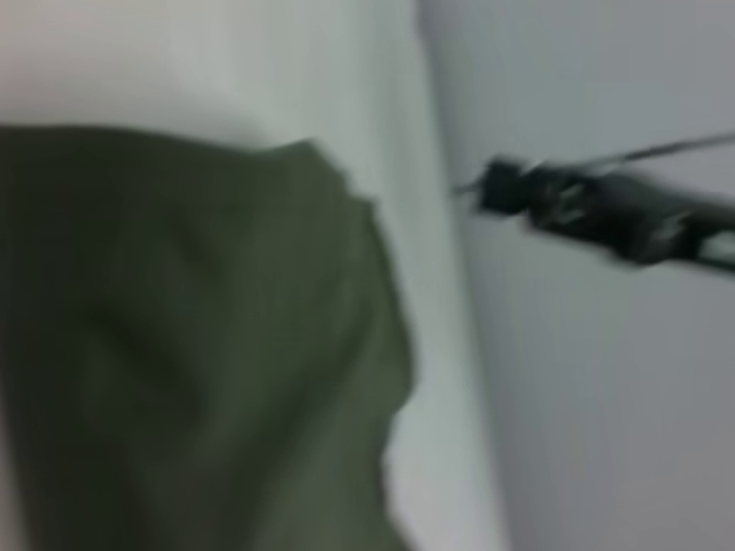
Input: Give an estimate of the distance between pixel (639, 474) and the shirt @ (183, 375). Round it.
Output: The distance is about 25 inches.
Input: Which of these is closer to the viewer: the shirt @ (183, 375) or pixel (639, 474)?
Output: Pretty sure it's the shirt @ (183, 375).
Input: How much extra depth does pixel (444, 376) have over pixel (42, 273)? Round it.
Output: Looks like 17 inches.
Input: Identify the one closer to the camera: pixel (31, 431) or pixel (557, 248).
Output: The closer one is pixel (31, 431).
